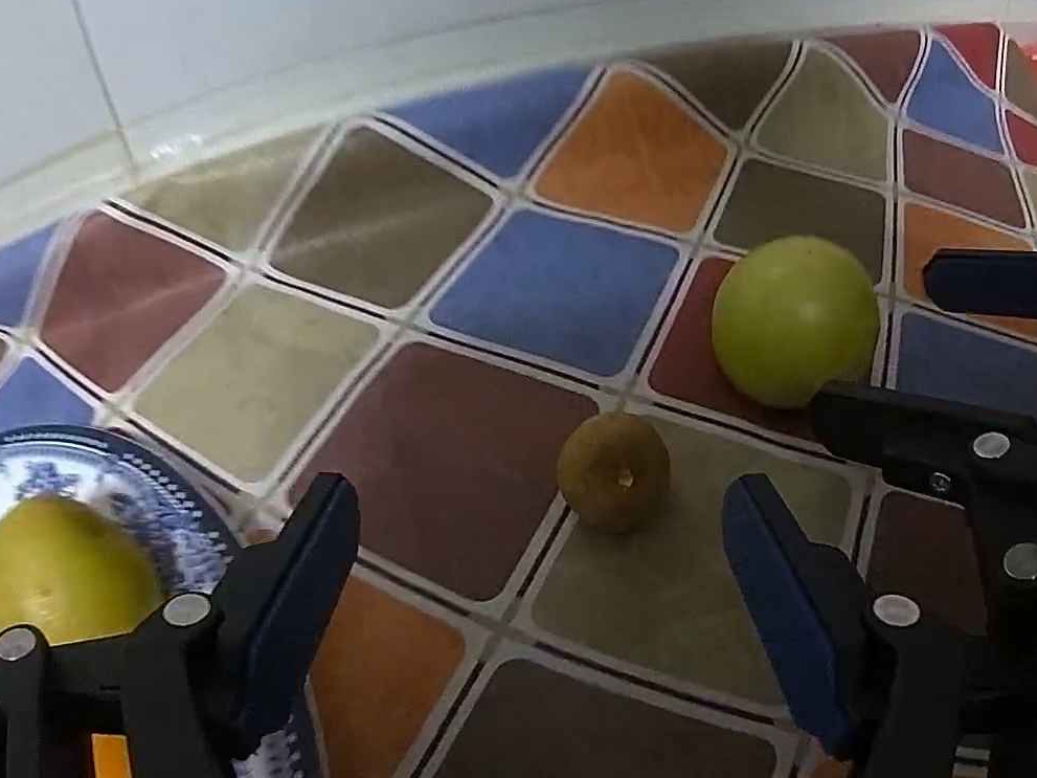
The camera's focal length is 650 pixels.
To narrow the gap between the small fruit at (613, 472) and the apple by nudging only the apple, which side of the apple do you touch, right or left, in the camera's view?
Right

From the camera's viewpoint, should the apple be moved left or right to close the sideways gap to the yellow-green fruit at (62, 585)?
Left

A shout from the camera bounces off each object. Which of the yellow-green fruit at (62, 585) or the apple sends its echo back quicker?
The yellow-green fruit

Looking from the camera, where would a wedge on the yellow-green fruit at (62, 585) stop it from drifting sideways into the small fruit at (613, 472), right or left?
Right

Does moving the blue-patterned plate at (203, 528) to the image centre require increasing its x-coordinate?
Yes

